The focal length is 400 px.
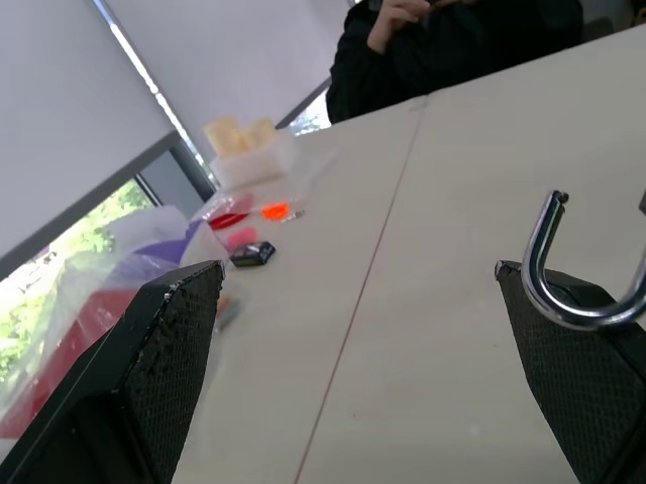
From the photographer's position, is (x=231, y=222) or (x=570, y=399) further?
(x=231, y=222)

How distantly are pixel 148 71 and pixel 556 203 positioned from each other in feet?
3.170

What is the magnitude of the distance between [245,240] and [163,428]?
1.441 feet

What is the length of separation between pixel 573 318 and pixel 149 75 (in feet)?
3.216

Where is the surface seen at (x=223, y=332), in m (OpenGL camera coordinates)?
(-0.090, -0.081, -0.362)

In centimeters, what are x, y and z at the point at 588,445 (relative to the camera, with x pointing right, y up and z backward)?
(4.5, -3.4, -6.6)

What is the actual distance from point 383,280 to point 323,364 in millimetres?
88

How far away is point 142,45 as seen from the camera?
2.834 ft

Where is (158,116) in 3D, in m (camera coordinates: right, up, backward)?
(-0.338, 0.264, -0.817)

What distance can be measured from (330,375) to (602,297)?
0.733 feet

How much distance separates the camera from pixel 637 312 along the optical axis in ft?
0.204

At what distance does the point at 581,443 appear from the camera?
0.067 m

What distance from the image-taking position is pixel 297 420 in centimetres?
25.5

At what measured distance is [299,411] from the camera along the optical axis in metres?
0.260

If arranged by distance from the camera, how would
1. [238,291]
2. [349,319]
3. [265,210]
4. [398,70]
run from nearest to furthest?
[349,319] → [238,291] → [265,210] → [398,70]

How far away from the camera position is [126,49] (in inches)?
32.63

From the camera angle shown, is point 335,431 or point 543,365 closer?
point 543,365

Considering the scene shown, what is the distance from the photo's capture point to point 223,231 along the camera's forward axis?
56.1cm

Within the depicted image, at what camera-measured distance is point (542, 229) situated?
0.076m

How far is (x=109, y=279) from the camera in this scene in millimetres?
346

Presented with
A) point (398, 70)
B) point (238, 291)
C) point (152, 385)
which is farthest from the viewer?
point (398, 70)

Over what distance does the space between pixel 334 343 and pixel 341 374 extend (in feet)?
0.098

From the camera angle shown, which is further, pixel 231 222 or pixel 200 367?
pixel 231 222
